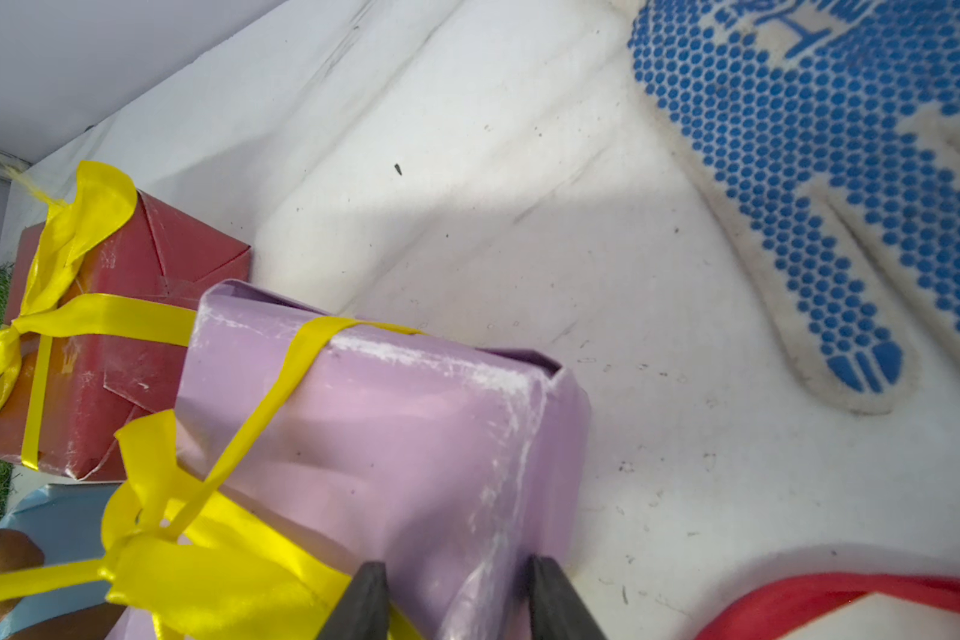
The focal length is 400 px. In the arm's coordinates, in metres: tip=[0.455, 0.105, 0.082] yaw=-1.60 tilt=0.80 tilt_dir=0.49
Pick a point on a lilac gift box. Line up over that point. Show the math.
Lilac gift box: at (415, 461)
Spot straight below the gripper: (457, 582)
Error right in the image: about -0.006 m
Error up in the image: about 0.026 m
Image right, in the arm's axes = (cos(yaw), sin(yaw)) = (cos(-1.60), sin(-1.60)) = (-0.029, -1.000)
Image up, in the arm's axes = (-sin(yaw), cos(yaw)) = (1.000, -0.029)
Move = error right * image right + error up * image up = -0.006 * (-0.029, -1.000) + 0.026 * (1.000, -0.029) = (0.026, 0.005) m
Target = tip + move = (0.455, 0.105) + (0.026, 0.005) = (0.481, 0.110) m
Distance to move = sqrt(0.026^2 + 0.005^2) = 0.026 m
Already lined up (within 0.02 m)? 0.026 >= 0.02, so no
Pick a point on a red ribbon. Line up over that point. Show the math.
Red ribbon: at (792, 601)
Spot straight below the gripper: (457, 582)
Error right in the image: about 0.074 m
Error up in the image: about -0.010 m
Image right, in the arm's axes = (cos(yaw), sin(yaw)) = (cos(-1.60), sin(-1.60)) = (-0.029, -1.000)
Image up, in the arm's axes = (-sin(yaw), cos(yaw)) = (1.000, -0.029)
Move = error right * image right + error up * image up = 0.074 * (-0.029, -1.000) + (-0.010) * (1.000, -0.029) = (-0.012, -0.074) m
Target = tip + move = (0.455, 0.105) + (-0.012, -0.074) = (0.443, 0.031) m
Distance to move = sqrt((-0.012)^2 + (-0.074)^2) = 0.075 m
Already lined up (within 0.02 m)? 0.075 >= 0.02, so no
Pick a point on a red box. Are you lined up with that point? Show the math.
Red box: at (111, 381)
Spot straight below the gripper: (457, 582)
Error right in the image: about -0.186 m
Error up in the image: about 0.055 m
Image right, in the arm's axes = (cos(yaw), sin(yaw)) = (cos(-1.60), sin(-1.60)) = (-0.029, -1.000)
Image up, in the arm's axes = (-sin(yaw), cos(yaw)) = (1.000, -0.029)
Move = error right * image right + error up * image up = -0.186 * (-0.029, -1.000) + 0.055 * (1.000, -0.029) = (0.060, 0.184) m
Target = tip + move = (0.455, 0.105) + (0.060, 0.184) = (0.515, 0.289) m
Distance to move = sqrt(0.060^2 + 0.184^2) = 0.194 m
Lined up (within 0.02 m)? 0.194 >= 0.02, so no
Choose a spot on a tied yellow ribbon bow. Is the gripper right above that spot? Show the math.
Tied yellow ribbon bow: at (83, 221)
Spot straight below the gripper: (457, 582)
Error right in the image: about -0.198 m
Error up in the image: about 0.126 m
Image right, in the arm's axes = (cos(yaw), sin(yaw)) = (cos(-1.60), sin(-1.60)) = (-0.029, -1.000)
Image up, in the arm's axes = (-sin(yaw), cos(yaw)) = (1.000, -0.029)
Move = error right * image right + error up * image up = -0.198 * (-0.029, -1.000) + 0.126 * (1.000, -0.029) = (0.132, 0.194) m
Target = tip + move = (0.455, 0.105) + (0.132, 0.194) = (0.587, 0.299) m
Distance to move = sqrt(0.132^2 + 0.194^2) = 0.235 m
Lined up (within 0.02 m)? 0.235 >= 0.02, so no
